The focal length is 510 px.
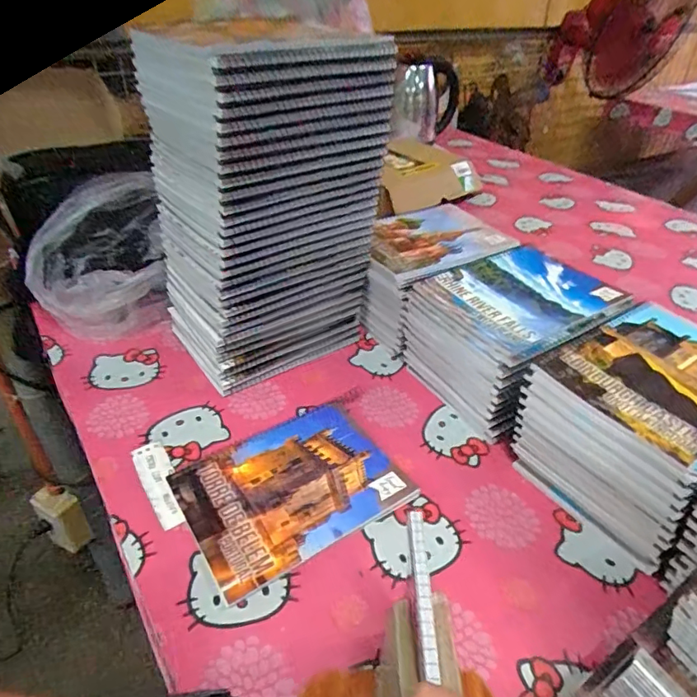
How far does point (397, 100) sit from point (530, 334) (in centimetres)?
91.7

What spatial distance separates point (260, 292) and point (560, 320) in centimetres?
31.4

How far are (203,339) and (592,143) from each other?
6.885 ft

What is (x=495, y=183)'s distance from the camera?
1176mm

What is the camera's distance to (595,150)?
2138 mm

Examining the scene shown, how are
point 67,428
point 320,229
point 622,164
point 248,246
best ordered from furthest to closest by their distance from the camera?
point 622,164 → point 67,428 → point 320,229 → point 248,246

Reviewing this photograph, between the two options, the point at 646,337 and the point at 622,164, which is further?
the point at 622,164

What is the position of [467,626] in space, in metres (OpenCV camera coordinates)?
(0.093, 0.218, 0.401)

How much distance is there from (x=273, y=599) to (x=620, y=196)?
45.08 inches

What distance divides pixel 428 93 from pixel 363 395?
3.377 ft

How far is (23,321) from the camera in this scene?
0.701m

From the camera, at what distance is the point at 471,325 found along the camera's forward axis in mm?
523

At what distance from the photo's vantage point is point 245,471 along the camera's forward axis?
1.647 feet

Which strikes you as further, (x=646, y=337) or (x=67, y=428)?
(x=67, y=428)

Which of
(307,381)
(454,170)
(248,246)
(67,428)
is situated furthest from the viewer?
(454,170)

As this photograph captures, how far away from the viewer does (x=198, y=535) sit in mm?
450

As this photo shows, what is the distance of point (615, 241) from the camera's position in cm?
96.1

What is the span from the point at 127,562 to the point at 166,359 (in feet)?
0.882

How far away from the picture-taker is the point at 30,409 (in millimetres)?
887

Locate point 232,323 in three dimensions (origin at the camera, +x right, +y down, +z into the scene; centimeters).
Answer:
(-12.4, -2.7, 54.8)

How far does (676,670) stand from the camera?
10.75 inches

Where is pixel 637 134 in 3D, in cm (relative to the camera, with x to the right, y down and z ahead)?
(117.1, -86.7, 207.6)

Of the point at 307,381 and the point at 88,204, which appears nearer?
the point at 307,381
